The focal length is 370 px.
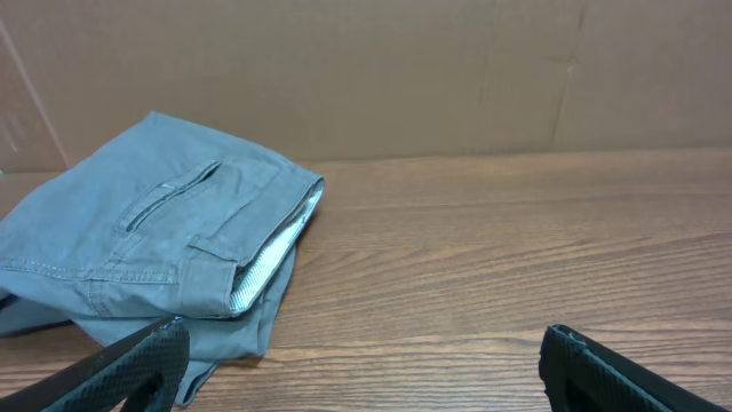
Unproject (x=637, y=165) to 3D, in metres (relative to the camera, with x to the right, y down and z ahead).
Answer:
(0.436, -0.067, 0.593)

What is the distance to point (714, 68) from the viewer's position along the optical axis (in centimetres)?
61.3

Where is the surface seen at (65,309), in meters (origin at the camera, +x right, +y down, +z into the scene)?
(-0.214, 0.073, 0.260)

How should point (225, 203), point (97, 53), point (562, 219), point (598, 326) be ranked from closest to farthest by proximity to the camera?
point (598, 326) → point (225, 203) → point (562, 219) → point (97, 53)

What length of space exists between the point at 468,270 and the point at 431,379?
13.3 centimetres

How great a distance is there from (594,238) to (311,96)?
0.43m

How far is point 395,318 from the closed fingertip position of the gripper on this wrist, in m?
0.23

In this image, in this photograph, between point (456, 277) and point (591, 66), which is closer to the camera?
point (456, 277)

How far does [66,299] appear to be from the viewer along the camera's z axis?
26.0cm

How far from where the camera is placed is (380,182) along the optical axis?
547 millimetres

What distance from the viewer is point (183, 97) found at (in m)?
0.55

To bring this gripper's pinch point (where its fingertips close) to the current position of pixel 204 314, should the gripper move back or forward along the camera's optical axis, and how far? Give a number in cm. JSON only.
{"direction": "forward", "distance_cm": 16.7}

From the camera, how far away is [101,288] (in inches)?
10.42

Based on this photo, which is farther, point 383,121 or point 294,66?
point 383,121

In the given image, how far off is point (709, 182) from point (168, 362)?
71.5 cm

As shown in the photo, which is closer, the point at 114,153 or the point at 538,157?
the point at 114,153

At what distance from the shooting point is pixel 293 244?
37.8 cm

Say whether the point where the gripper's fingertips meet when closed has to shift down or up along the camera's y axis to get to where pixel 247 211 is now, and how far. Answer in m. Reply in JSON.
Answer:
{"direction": "up", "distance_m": 0.030}

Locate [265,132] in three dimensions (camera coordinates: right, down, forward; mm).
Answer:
(-161, -119, 590)

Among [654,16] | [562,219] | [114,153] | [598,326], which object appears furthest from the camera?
[654,16]

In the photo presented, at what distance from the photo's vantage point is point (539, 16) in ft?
1.79

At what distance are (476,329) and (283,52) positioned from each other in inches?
17.65

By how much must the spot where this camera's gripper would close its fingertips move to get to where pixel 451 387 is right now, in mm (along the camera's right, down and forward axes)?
(61, 95, 168)

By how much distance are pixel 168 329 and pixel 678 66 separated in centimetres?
80.7

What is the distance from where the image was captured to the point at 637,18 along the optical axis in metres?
0.56

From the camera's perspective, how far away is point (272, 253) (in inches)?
13.34

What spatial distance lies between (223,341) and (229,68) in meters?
0.41
